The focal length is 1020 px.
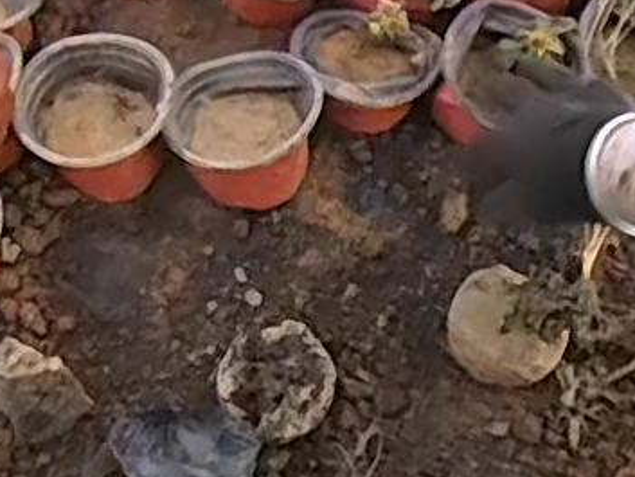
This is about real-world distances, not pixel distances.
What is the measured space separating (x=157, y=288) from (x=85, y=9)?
23.3cm

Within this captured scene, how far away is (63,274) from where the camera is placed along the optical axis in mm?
656

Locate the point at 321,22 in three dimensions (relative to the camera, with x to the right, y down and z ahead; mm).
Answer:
(3, -152, 712)

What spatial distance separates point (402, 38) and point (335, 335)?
213mm

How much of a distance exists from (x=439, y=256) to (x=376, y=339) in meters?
0.076

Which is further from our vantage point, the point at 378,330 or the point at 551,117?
the point at 378,330

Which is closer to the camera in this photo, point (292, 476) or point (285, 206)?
point (292, 476)

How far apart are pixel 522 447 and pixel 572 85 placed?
0.217 m

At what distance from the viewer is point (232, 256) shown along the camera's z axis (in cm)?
67.1

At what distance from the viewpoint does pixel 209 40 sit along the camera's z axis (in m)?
0.733

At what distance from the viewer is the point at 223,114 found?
2.197ft

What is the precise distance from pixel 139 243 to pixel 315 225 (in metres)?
0.117

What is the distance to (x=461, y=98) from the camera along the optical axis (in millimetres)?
670

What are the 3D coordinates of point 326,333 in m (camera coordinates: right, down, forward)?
(0.006, 0.061, 0.654)

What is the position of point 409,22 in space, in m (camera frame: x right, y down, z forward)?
(0.064, -0.151, 0.710)

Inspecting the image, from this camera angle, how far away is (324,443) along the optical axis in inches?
24.01

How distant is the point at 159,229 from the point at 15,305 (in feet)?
0.344

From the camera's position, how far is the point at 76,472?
59.7 cm

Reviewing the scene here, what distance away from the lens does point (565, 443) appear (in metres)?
0.620

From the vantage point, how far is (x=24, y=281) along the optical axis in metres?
0.649
